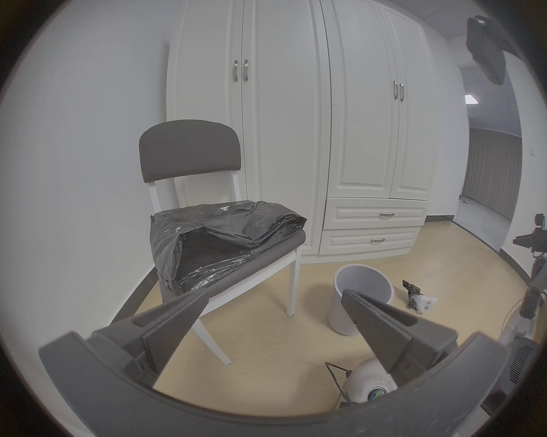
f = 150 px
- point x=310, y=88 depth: 20.0 inches
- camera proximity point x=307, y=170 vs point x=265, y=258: Point x=265, y=258
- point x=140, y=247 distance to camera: 25.5 inches
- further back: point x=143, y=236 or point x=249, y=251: Point x=143, y=236
